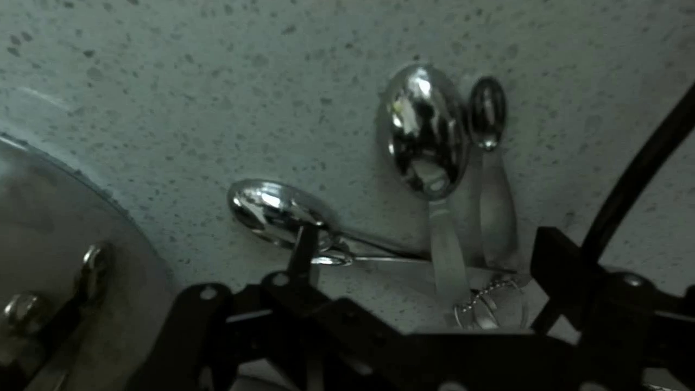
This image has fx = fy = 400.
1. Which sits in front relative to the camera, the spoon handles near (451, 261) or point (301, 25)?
Point (301, 25)
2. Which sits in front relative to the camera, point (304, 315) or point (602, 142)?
Point (304, 315)
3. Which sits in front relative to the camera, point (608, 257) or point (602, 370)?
Point (602, 370)
